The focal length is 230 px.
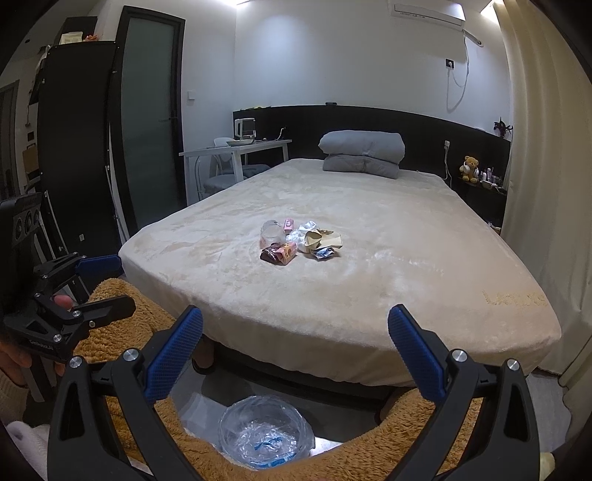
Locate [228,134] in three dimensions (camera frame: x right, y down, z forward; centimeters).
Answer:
(-72.7, -123.9, 226.0)

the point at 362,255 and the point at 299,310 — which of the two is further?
the point at 362,255

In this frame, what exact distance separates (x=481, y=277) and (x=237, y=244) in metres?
0.71

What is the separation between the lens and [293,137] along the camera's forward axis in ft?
7.04

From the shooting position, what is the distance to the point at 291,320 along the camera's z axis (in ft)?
1.46

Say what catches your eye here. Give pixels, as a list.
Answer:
- clear liner (265, 433)
- clear plastic cup (272, 233)

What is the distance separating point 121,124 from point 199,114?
0.86 m

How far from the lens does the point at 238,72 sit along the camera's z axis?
6.591ft

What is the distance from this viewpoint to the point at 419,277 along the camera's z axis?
0.50m

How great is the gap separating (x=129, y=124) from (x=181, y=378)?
5.305 feet

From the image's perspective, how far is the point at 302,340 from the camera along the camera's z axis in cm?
43.4

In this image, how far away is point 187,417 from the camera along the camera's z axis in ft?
1.87

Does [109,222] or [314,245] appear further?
[109,222]

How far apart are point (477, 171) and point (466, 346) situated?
6.775ft

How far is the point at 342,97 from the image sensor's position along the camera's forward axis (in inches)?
72.62

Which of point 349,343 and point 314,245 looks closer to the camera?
point 349,343

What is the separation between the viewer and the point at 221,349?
76.1cm

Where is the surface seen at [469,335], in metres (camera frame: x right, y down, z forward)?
(0.365, 0.186, 0.338)
